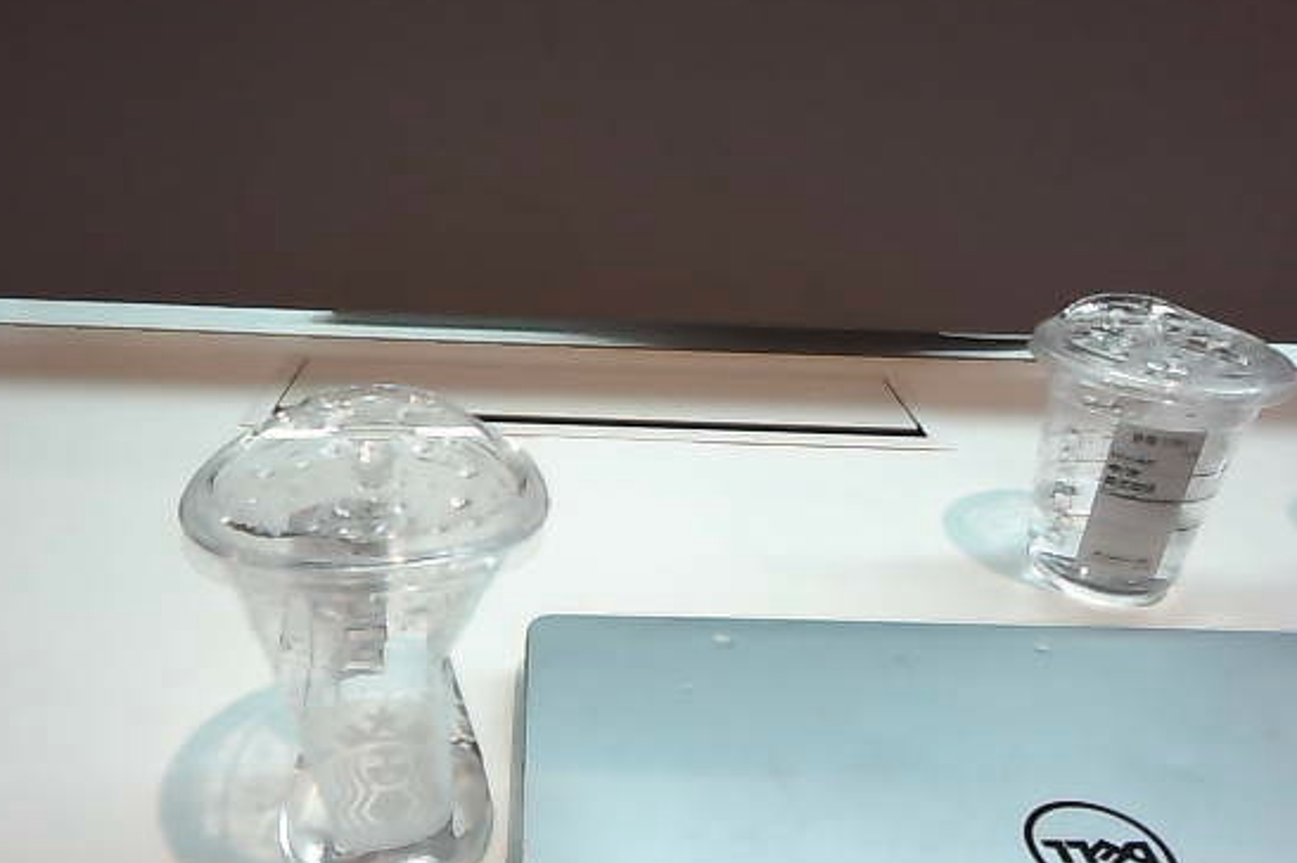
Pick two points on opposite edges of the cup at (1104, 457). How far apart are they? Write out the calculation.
True size ≈ 12.2 cm
Opposite edges: (1037, 567), (1192, 314)
Size in pixels = √((1192 - 1037)² + (567 - 314)²) = 297 px
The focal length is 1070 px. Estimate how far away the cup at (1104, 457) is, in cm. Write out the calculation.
Distance = focal length × true size / size in pixels = 1070 × 12.2 / 297 = 44.0 cm
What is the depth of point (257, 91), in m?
0.658
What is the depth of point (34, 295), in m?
0.729
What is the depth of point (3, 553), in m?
0.470
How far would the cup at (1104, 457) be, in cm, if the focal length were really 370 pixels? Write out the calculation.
Distance = focal length × true size / size in pixels = 370 × 12.2 / 297 = 15.2 cm
